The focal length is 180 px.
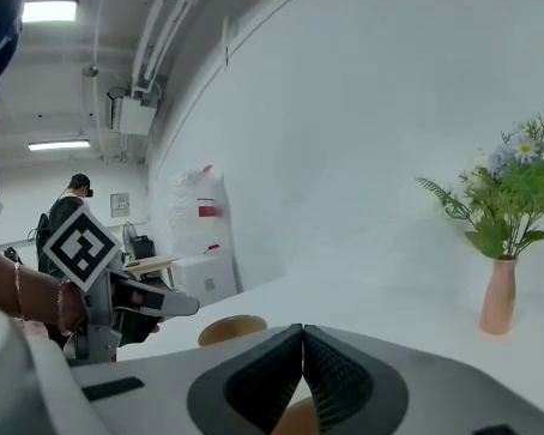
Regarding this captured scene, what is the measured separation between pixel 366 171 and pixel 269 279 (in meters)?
0.622

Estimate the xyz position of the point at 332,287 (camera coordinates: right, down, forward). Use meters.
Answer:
(0.186, 0.217, 0.515)

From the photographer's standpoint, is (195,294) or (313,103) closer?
(313,103)

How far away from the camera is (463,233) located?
0.898ft

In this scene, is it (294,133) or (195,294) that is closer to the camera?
(294,133)

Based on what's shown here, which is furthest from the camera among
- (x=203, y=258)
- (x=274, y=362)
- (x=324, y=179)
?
(x=203, y=258)

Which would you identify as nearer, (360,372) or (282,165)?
(360,372)

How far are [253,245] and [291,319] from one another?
55.1cm

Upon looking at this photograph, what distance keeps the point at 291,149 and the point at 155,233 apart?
12.602 ft

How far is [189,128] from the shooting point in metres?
1.618

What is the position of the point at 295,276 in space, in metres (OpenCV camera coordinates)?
(0.089, 0.233, 0.687)

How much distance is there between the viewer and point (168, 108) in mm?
2475

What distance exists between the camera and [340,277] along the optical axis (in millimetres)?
533

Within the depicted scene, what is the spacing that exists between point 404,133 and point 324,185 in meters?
0.282

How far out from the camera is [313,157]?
0.599 meters

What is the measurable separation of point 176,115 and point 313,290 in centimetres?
250.3

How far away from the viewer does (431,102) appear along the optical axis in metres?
0.309

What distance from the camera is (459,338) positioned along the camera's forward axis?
6.18 inches

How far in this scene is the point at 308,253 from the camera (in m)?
0.633

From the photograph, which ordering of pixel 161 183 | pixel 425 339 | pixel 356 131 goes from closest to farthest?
pixel 425 339 → pixel 356 131 → pixel 161 183

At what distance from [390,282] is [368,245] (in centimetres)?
12.3

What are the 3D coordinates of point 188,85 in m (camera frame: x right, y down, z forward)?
(-0.956, -1.460, 1.765)

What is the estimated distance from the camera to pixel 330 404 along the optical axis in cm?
6.0
